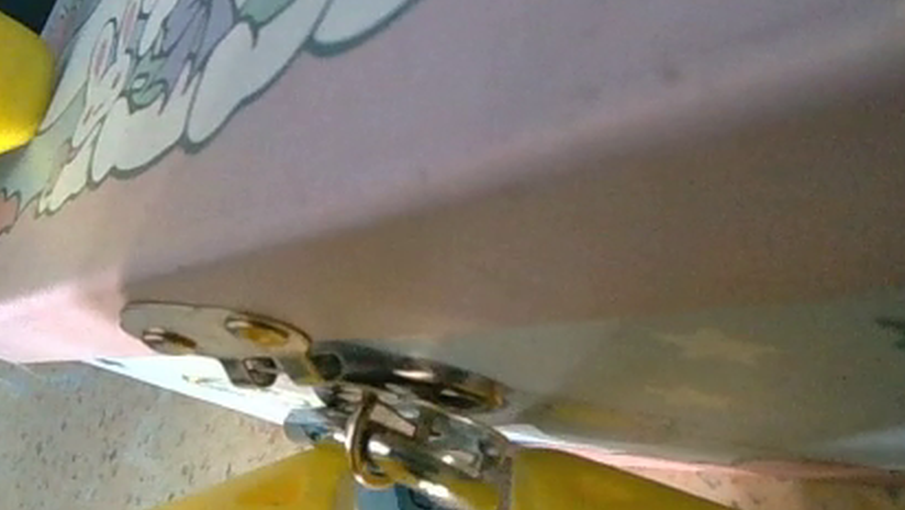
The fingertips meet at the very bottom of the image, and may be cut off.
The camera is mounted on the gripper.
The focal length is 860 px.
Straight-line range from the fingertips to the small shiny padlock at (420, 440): 0.010 metres.
